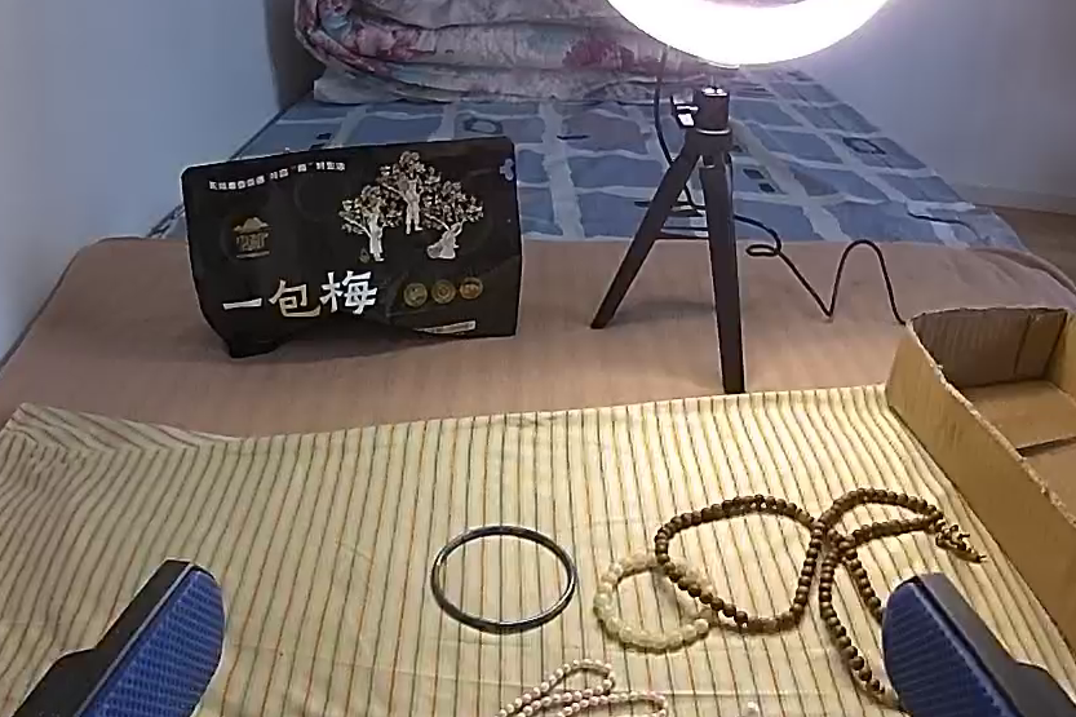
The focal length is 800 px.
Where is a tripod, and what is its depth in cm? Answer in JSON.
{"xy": [709, 136], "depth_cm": 50.2}
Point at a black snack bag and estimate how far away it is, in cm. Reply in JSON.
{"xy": [394, 234], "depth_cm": 54.1}
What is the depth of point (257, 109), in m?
1.138
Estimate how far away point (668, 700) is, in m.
0.320
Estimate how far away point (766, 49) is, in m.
0.470
